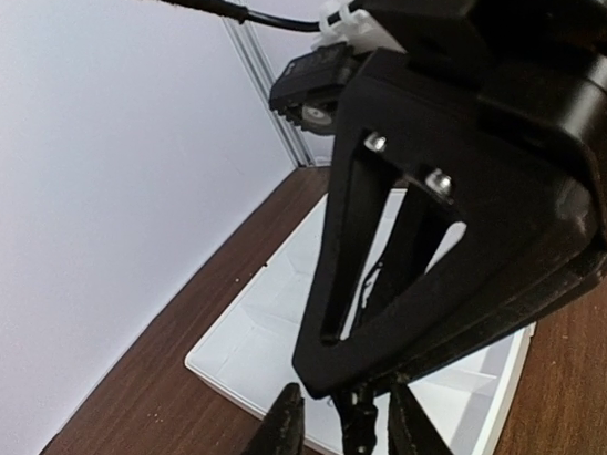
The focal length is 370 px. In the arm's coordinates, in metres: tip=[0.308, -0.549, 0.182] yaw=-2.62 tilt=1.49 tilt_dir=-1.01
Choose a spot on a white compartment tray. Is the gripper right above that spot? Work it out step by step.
White compartment tray: pixel (240, 357)
Spot straight below the gripper: (347, 400)
Error right in the picture ~ -0.171 m
Error up in the picture ~ 0.166 m
Picture right, in the arm's axes = (cos(yaw), sin(yaw)) = (cos(-2.62), sin(-2.62)) = (-0.867, -0.498)
Picture up, in the arm's axes = (-sin(yaw), cos(yaw)) = (0.498, -0.867)
Move = error right * picture right + error up * picture up = -0.171 * (-0.867, -0.498) + 0.166 * (0.498, -0.867) = (0.231, -0.059) m
New position = tip + move = (0.308, -0.549) + (0.231, -0.059) = (0.539, -0.608) m
Distance to move = sqrt(0.231**2 + (-0.059)**2) = 0.238 m
Lined up (within 0.02 m)? 0.238 >= 0.02, so no
